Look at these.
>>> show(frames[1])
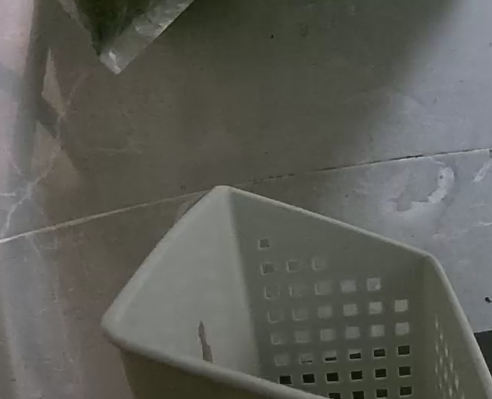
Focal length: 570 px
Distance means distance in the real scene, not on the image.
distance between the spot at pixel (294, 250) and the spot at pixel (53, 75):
255 mm.
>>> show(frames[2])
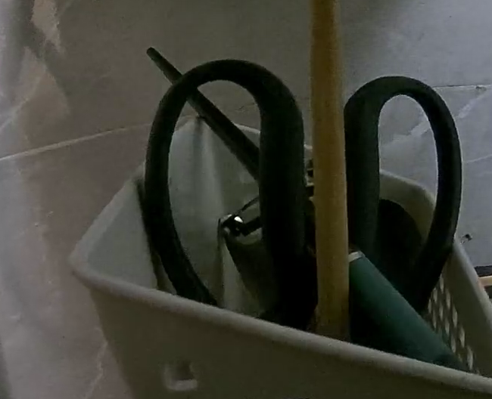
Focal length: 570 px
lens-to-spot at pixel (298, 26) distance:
364 mm.
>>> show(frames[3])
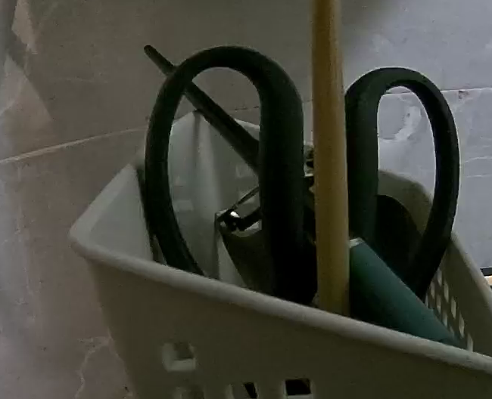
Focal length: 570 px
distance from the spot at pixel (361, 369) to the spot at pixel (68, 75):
347 mm.
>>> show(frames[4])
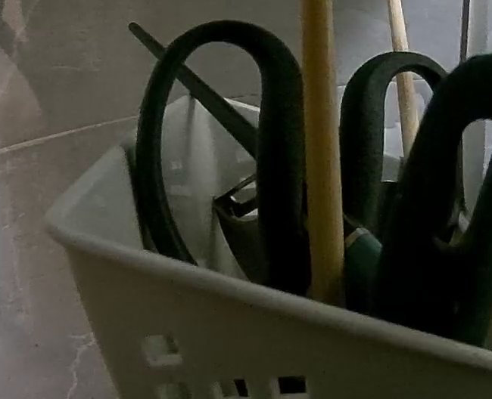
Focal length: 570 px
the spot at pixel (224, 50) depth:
360 mm.
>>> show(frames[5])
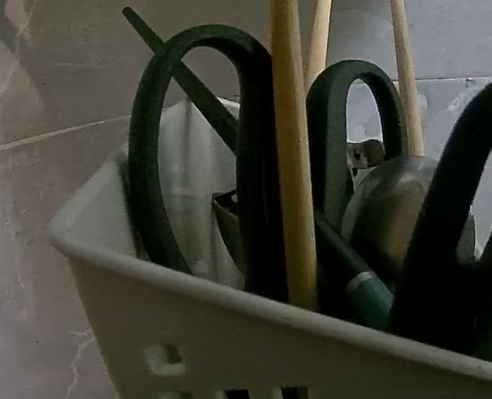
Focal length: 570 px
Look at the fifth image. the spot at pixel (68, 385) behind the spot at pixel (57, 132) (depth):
76 mm.
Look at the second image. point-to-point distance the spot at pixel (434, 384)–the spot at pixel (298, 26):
313 mm.
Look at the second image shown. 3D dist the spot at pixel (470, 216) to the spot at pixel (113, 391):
344 mm.
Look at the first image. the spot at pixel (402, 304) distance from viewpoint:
187 mm.
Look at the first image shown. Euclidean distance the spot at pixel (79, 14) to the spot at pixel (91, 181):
163 mm.
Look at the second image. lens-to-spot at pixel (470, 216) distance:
397 mm.
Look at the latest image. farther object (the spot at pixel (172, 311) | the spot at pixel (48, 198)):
The spot at pixel (48, 198).
